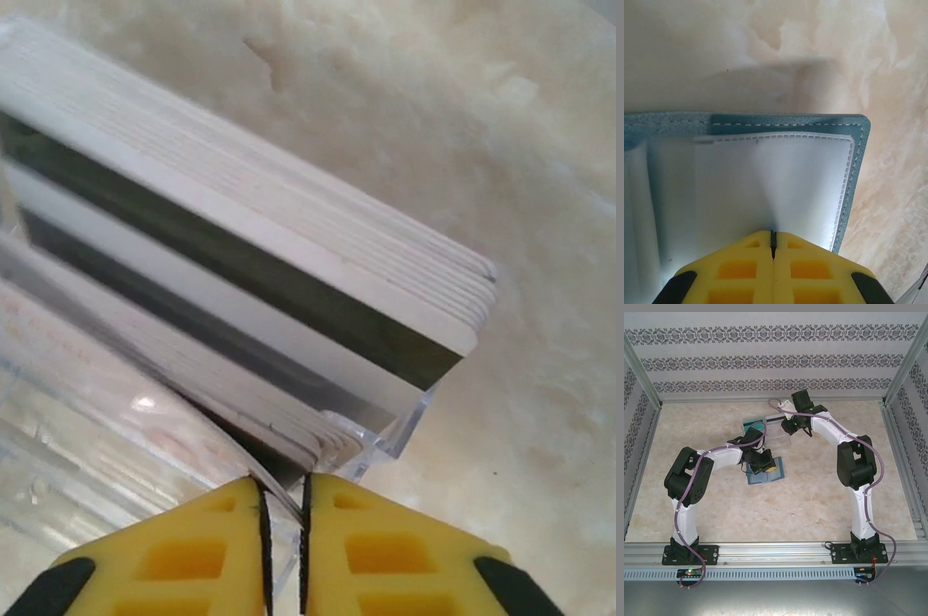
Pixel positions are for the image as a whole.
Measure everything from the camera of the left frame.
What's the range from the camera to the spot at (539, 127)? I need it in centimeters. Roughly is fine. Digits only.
21
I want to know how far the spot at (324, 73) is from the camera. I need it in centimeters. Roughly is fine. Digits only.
21
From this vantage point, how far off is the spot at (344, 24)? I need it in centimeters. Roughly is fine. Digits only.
21
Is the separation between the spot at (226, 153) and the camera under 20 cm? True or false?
true
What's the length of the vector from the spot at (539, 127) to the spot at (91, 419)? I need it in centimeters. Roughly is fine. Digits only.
21
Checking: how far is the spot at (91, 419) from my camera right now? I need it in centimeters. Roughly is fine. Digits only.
17
